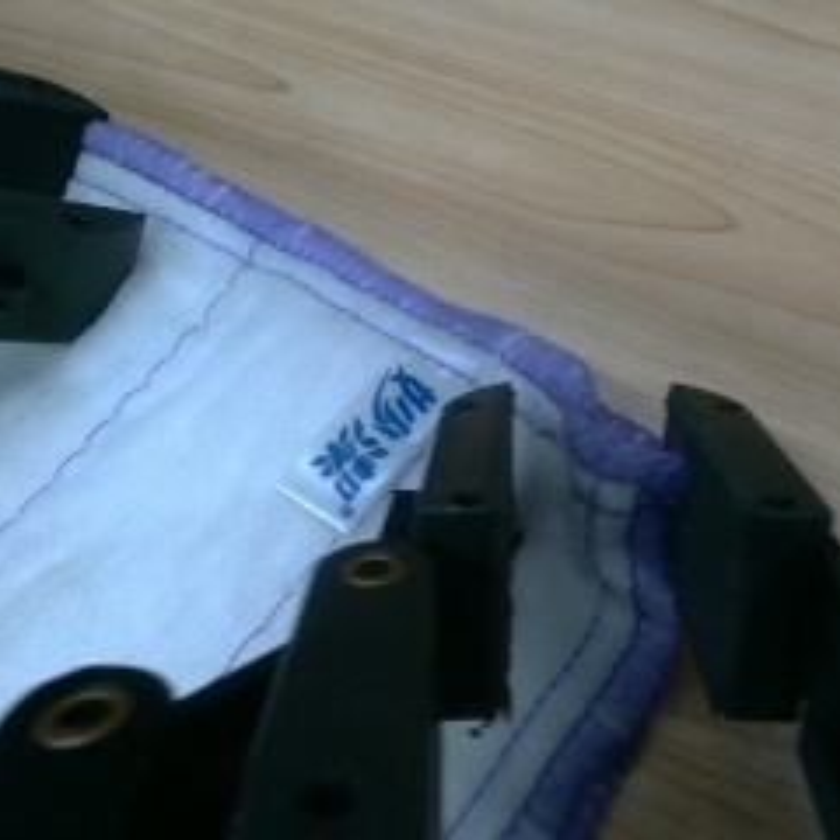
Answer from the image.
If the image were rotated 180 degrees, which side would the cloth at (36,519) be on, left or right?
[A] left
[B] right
[B] right
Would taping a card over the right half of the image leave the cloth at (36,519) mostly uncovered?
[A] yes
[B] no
[A] yes
